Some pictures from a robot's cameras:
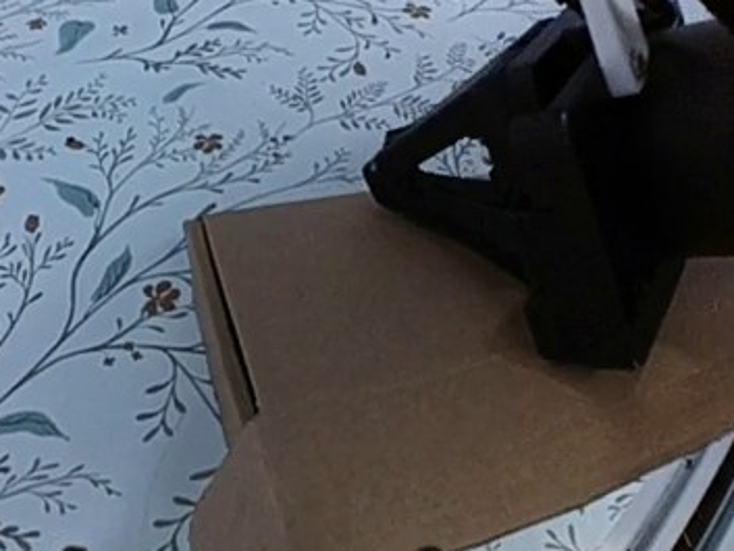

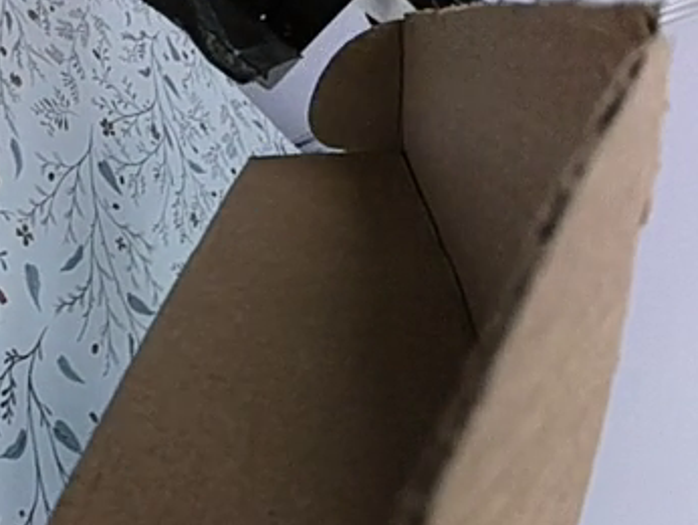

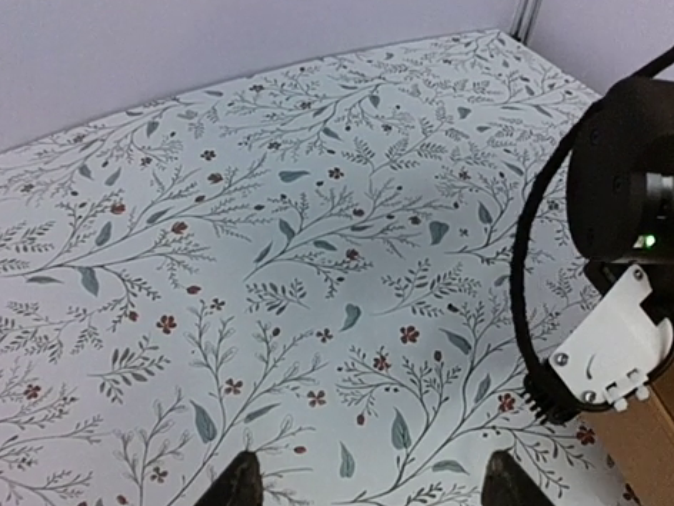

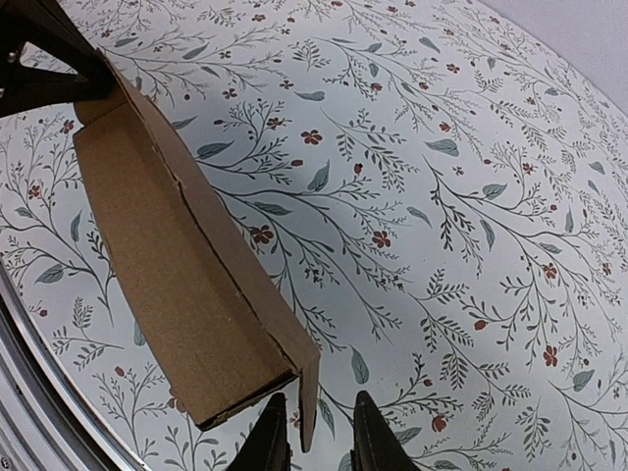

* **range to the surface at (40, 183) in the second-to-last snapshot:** 47 cm.
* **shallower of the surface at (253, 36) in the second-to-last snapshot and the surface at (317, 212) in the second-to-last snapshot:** The surface at (317, 212) in the second-to-last snapshot.
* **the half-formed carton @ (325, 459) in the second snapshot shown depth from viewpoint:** 7 cm.
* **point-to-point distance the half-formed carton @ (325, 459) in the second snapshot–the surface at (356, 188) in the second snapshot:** 9 cm.
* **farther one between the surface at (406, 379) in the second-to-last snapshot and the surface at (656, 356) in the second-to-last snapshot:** The surface at (406, 379) in the second-to-last snapshot.
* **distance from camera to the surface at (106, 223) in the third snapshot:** 45 cm.
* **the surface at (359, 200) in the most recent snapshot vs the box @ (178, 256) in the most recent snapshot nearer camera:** The box @ (178, 256) in the most recent snapshot.
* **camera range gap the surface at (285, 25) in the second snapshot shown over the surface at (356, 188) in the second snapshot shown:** 11 cm.
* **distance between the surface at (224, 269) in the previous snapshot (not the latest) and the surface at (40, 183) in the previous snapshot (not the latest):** 26 cm.
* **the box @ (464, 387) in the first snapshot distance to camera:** 17 cm.
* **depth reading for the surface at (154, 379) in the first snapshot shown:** 25 cm.
